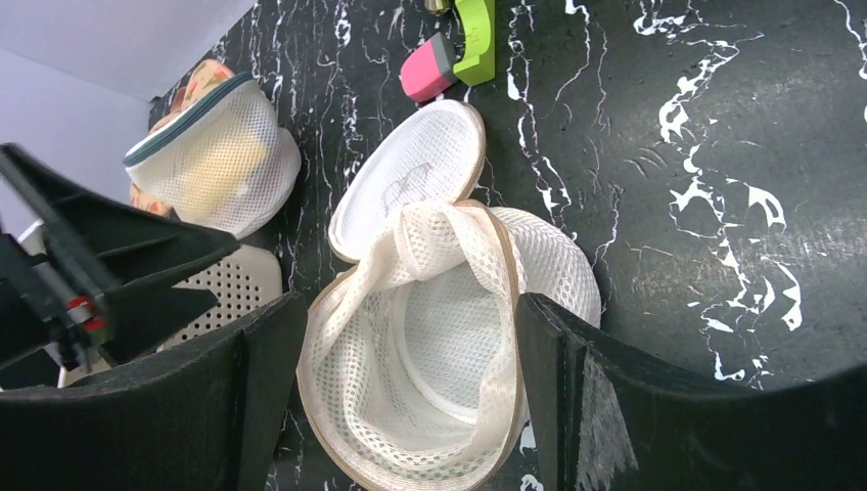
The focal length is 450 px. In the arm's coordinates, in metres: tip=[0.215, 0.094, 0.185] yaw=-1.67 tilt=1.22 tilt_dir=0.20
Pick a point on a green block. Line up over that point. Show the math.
Green block: pixel (473, 69)
Going straight down, the gripper lands at: (590, 325)
Error right in the image ≈ -0.067 m
Error up in the image ≈ 0.204 m
Image right, in the arm's axes = (cos(yaw), sin(yaw)) = (cos(-1.67), sin(-1.67)) = (-0.099, -0.995)
Image up, in the arm's axes = (-sin(yaw), cos(yaw)) = (0.995, -0.099)
Move = error right × image right + error up × image up = -0.067 × (-0.099, -0.995) + 0.204 × (0.995, -0.099) = (0.210, 0.046) m
Target = tip + move = (0.215, 0.094) + (0.210, 0.046) = (0.425, 0.140) m
Distance to move = √(0.210² + 0.046²) = 0.215 m
Lined up to begin with (within 0.02 m)? 0.215 ≥ 0.02, so no
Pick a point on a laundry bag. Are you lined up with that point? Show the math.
Laundry bag: pixel (215, 164)
Going straight down, the gripper lands at: (590, 325)
Error right in the image ≈ -0.332 m
Error up in the image ≈ 0.173 m
Image right, in the arm's axes = (cos(yaw), sin(yaw)) = (cos(-1.67), sin(-1.67)) = (-0.099, -0.995)
Image up, in the arm's axes = (-sin(yaw), cos(yaw)) = (0.995, -0.099)
Move = error right × image right + error up × image up = -0.332 × (-0.099, -0.995) + 0.173 × (0.995, -0.099) = (0.205, 0.313) m
Target = tip + move = (0.215, 0.094) + (0.205, 0.313) = (0.420, 0.407) m
Distance to move = √(0.205² + 0.313²) = 0.374 m
Lined up (within 0.02 m)? 0.374 ≥ 0.02, so no
